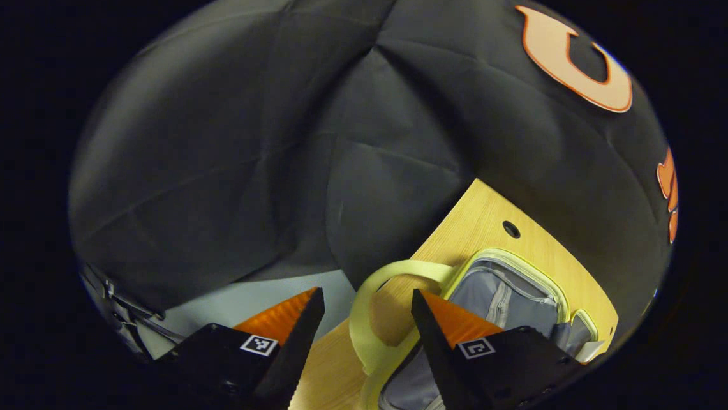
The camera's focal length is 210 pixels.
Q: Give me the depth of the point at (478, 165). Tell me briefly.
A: The camera sees the point at (478, 165) at a depth of 508 mm.
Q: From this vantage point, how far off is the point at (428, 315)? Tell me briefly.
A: The point at (428, 315) appears at a camera distance of 105 mm.
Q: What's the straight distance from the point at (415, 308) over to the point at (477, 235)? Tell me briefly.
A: The straight-line distance between the point at (415, 308) and the point at (477, 235) is 280 mm.
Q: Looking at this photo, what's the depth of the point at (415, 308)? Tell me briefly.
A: The z-distance from the camera to the point at (415, 308) is 135 mm.
